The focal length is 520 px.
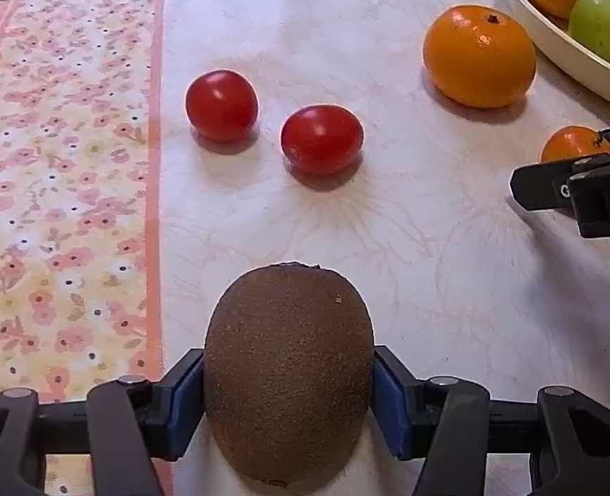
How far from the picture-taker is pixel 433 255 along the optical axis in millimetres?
200

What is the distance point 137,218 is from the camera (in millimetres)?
202

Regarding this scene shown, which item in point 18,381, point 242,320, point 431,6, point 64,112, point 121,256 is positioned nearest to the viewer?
point 242,320

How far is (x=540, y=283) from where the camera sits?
0.640 feet

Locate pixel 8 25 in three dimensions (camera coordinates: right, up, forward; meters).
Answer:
(-0.192, 0.144, 0.279)

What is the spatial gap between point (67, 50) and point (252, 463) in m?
0.254

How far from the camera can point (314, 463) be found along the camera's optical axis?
12.8 cm

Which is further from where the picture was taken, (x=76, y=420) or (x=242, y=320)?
(x=242, y=320)

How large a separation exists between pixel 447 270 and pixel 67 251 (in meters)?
0.147

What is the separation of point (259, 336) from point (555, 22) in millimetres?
301

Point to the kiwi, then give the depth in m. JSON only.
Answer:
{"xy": [289, 379], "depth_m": 0.124}

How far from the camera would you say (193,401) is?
125 mm

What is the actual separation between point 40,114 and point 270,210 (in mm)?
134

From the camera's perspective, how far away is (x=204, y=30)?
27.6 cm

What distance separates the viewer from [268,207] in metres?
0.209

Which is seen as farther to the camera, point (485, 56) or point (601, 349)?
point (485, 56)

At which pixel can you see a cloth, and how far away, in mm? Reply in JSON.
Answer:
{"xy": [439, 260], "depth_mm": 199}

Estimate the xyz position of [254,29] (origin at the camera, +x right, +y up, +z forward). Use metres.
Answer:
(-0.028, 0.123, 0.278)

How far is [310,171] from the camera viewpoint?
0.688 ft
